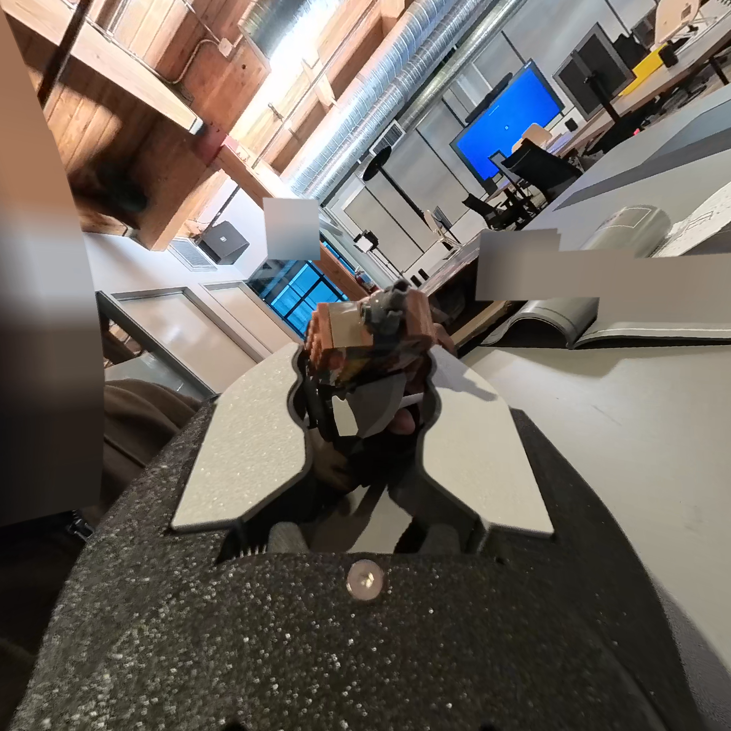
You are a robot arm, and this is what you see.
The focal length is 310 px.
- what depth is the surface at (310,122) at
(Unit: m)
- About 4.642 m.
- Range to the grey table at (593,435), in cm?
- About 17.8 cm.
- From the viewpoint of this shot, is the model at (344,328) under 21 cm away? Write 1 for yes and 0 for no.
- 1
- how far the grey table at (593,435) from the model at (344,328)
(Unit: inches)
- About 6.6 in.
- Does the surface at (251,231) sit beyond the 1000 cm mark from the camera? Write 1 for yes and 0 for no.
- 0
